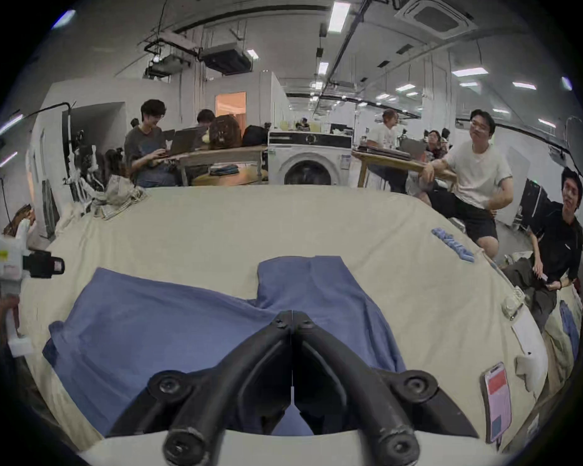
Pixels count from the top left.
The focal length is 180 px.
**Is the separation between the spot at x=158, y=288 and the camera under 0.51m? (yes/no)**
Yes.

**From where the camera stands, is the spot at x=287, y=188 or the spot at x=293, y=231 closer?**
spot at x=293, y=231

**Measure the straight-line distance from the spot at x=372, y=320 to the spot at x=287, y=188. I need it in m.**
0.709

